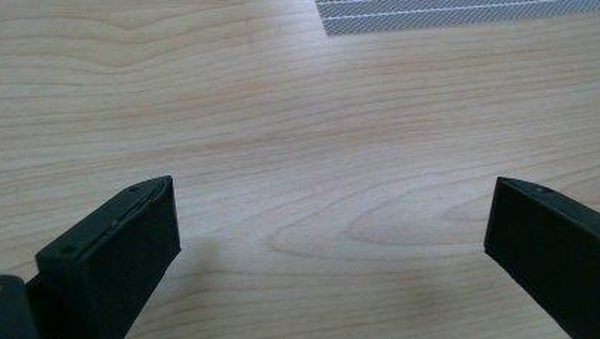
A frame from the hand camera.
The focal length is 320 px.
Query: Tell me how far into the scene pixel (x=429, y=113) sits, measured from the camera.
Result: 0.145 m
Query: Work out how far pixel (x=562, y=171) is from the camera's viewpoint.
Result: 0.135 m
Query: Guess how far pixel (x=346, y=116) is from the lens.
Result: 0.141 m
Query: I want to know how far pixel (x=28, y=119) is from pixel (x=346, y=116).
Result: 0.134 m
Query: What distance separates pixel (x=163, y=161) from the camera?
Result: 0.127 m
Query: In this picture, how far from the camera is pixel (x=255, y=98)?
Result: 0.143 m
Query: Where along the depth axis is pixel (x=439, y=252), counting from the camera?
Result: 0.117 m
